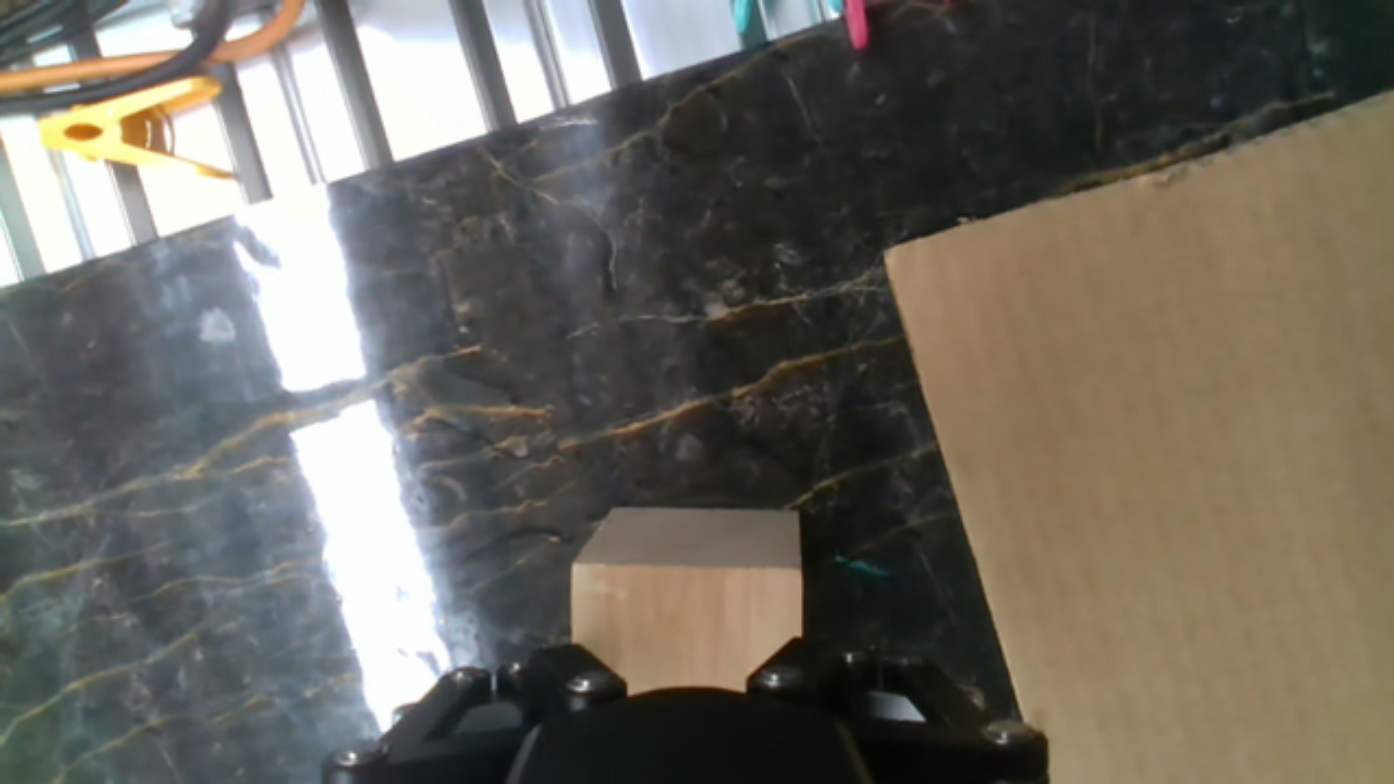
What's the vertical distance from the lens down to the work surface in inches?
11.7 inches.
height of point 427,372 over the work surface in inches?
0.0 inches.
